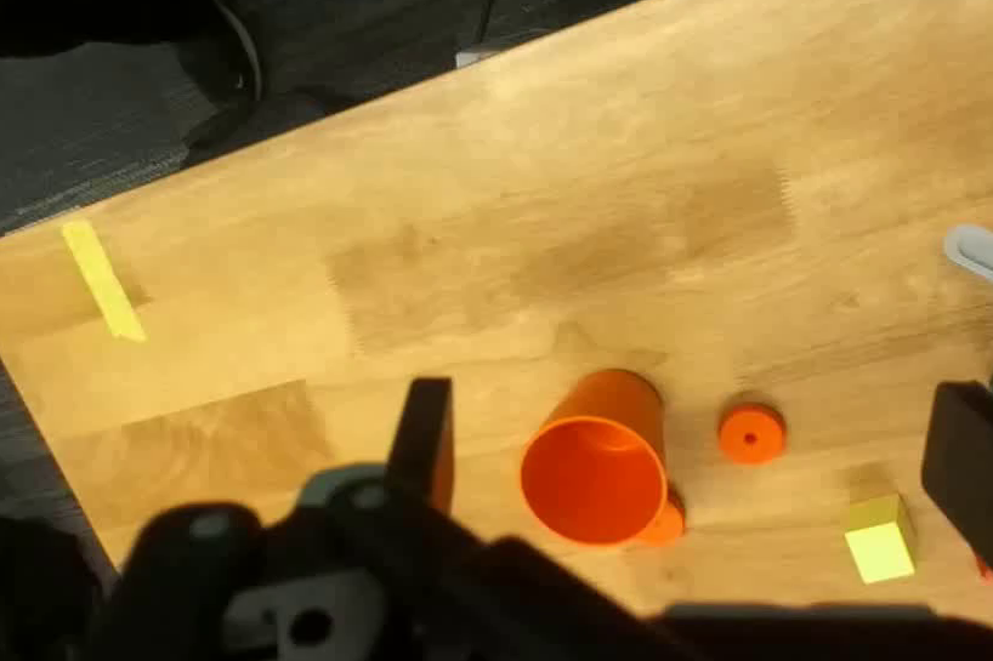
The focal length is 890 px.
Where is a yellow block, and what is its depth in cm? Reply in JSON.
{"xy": [878, 530], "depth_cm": 48.3}
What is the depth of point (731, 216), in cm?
47.2
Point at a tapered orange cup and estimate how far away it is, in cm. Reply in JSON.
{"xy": [593, 466], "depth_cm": 51.8}
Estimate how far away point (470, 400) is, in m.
0.551
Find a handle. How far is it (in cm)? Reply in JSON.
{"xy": [981, 251], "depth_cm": 39.7}
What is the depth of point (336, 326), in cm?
55.6
